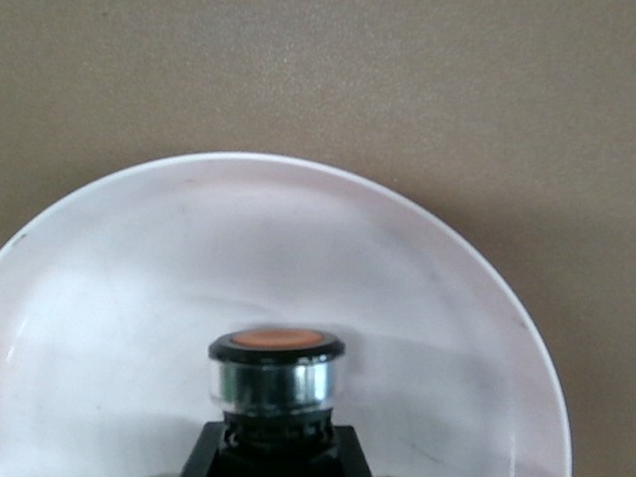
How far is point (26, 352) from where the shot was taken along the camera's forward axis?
6.13 inches

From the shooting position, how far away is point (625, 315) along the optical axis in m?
0.15

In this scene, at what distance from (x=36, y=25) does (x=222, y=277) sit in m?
0.09

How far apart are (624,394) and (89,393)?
166 millimetres

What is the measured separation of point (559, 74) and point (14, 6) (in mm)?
155

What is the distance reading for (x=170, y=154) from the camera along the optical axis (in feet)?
0.51

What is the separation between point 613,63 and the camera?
146 mm

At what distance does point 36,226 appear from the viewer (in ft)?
0.46

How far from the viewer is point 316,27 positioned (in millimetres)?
149

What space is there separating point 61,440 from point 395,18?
16.2cm

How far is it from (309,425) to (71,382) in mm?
77

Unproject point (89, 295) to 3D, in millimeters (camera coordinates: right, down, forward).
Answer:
(-68, 17, 155)

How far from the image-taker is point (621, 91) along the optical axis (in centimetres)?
14.7

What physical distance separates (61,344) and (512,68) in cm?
15.4

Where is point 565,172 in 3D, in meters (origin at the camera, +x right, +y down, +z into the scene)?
(0.071, -0.019, 0.151)

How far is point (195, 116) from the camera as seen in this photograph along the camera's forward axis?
0.15 m

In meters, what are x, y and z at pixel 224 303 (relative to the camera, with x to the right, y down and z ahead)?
(-0.028, 0.019, 0.154)

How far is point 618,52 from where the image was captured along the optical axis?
146 mm
